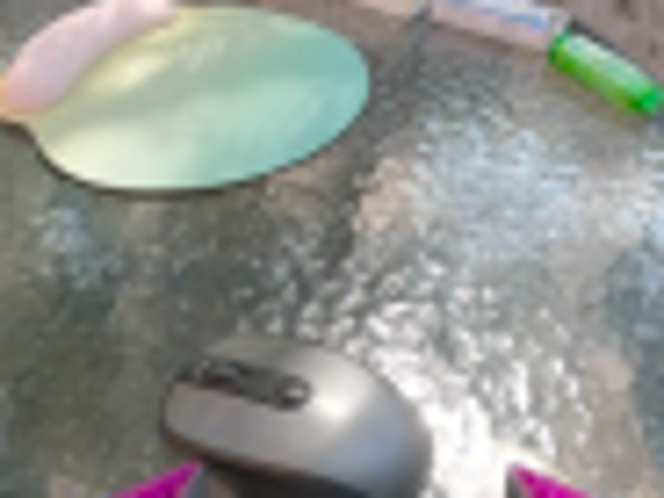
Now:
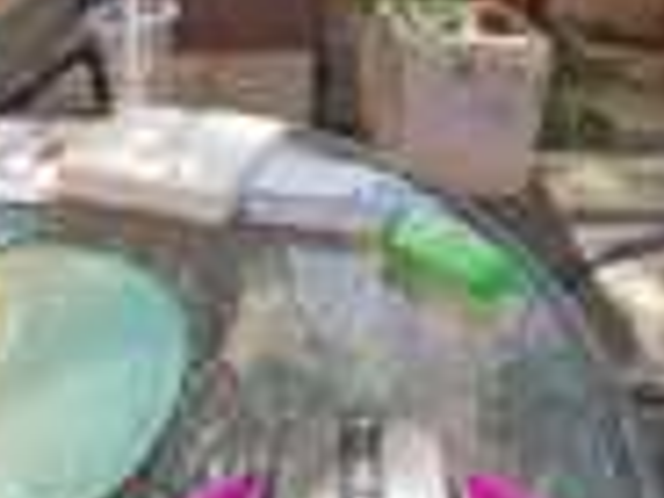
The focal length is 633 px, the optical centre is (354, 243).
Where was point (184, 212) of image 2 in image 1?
[375, 3]
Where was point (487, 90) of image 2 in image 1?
[643, 29]
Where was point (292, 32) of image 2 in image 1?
out of view
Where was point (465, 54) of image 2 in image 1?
out of view
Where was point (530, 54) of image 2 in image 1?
out of view
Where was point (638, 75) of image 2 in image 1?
out of view
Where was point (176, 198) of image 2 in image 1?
out of view
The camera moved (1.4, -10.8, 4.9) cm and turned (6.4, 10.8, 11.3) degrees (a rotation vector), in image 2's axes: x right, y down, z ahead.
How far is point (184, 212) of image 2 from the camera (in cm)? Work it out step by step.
Same point in image 1: (375, 3)
Lens distortion: too large to triangulate
Depth ≈ 45.5 cm
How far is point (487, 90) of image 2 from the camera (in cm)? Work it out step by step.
Same point in image 1: (643, 29)
Lens distortion: too large to triangulate
Depth ≈ 171.0 cm
